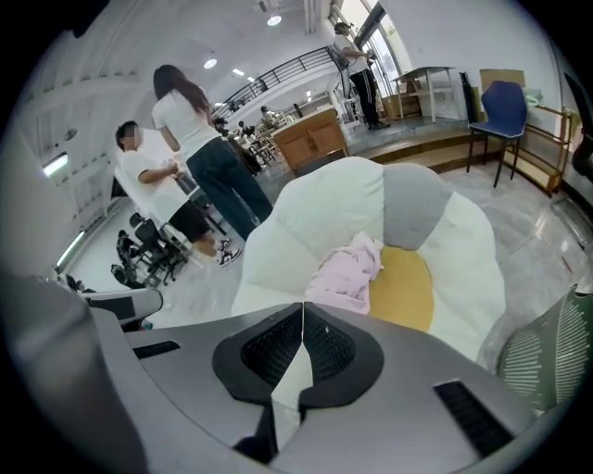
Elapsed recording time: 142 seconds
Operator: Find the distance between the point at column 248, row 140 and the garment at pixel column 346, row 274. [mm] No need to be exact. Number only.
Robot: 4121
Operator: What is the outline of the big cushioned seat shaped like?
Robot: A flower with rounded petals
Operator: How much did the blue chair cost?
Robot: The photo can't show what the blue chair cost.
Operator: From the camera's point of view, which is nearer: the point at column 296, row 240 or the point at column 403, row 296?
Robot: point at column 403, row 296
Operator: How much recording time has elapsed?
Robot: 142 seconds
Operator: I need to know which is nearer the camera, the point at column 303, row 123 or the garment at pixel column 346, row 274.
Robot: garment at pixel column 346, row 274
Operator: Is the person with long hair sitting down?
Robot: No, they are standing.
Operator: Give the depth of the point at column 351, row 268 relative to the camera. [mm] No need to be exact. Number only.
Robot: 337
